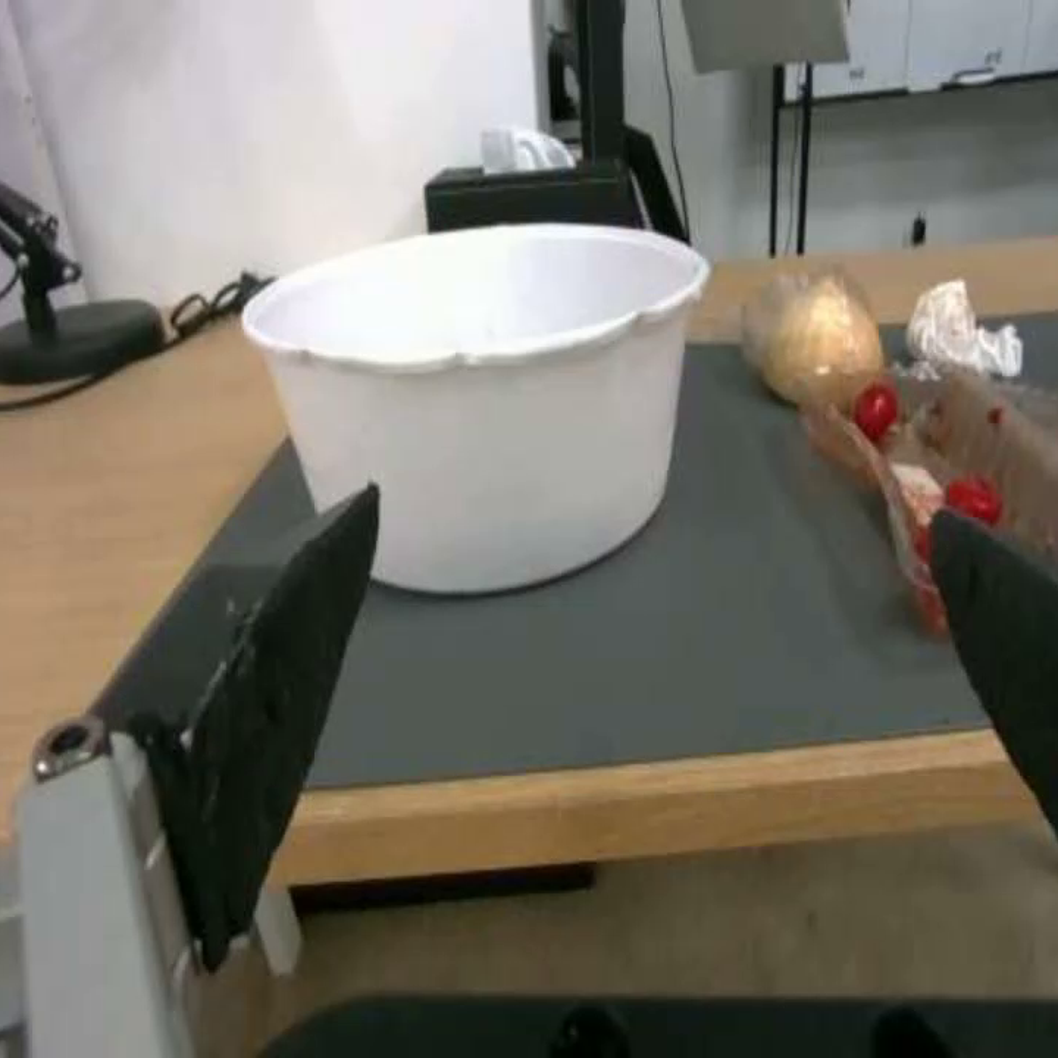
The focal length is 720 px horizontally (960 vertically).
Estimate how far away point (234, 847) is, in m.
0.082
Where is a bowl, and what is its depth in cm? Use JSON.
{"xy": [479, 413], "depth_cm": 28.8}
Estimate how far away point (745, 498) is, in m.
0.389
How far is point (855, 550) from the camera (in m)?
0.344
